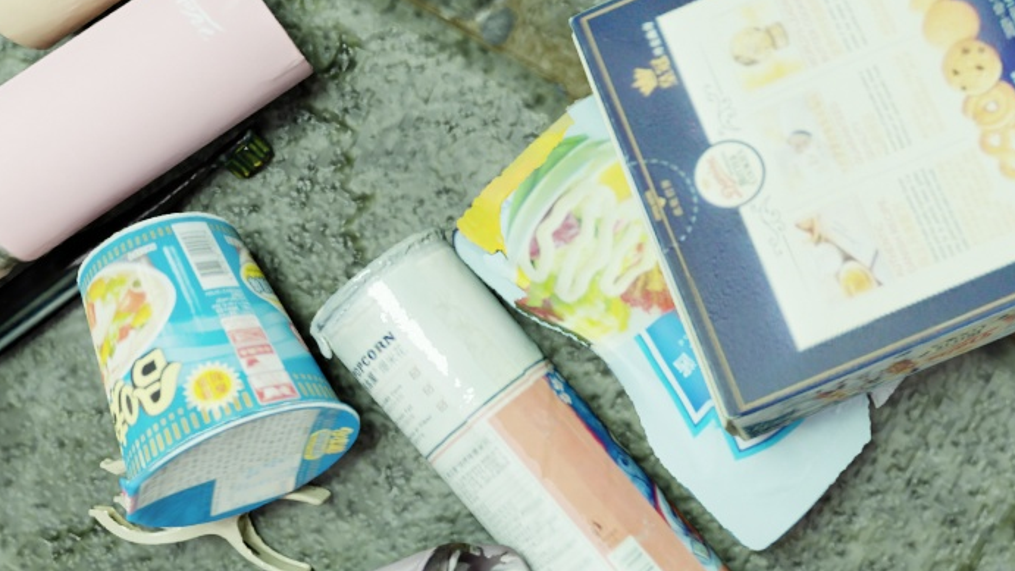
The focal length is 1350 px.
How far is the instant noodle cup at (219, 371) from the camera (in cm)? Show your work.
Endpoints: (183, 212), (242, 514)
Physical size ≈ 13.1 cm
Size in the image = √((242 − 183)² + (514 − 212)²) = 308 px
Depth = focal length × physical size ÷ size in the image = 1350 × 13.1 ÷ 308 = 57.4 cm
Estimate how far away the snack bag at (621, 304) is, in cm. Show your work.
Endpoints: (514, 159), (826, 492)
Physical size ≈ 19.4 cm
Size in the image = √((826 − 514)² + (492 − 159)²) = 456 px
Depth = focal length × physical size ÷ size in the image = 1350 × 19.4 ÷ 456 = 57.4 cm
